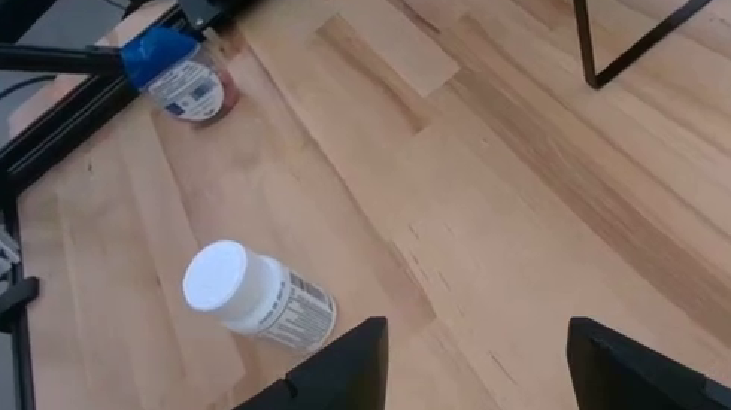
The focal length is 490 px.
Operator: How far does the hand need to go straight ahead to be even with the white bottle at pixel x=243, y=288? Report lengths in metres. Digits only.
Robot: 0.148
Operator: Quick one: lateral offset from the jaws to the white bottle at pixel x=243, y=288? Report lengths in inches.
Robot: 4.6 left
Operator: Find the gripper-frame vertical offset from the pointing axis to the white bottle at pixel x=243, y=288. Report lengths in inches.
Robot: 2.3 down
